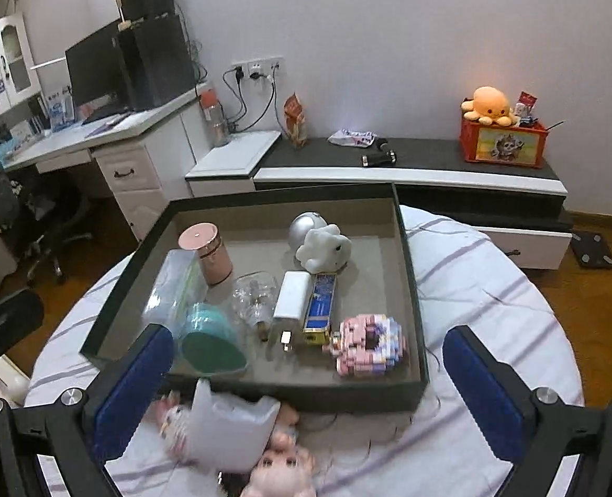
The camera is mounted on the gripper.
* **distance camera to the surface at (290, 447):** 17.2 cm
* **the surface at (334, 323) observed depth:** 28.2 cm
* **the surface at (474, 161) camera distance:** 105.8 cm
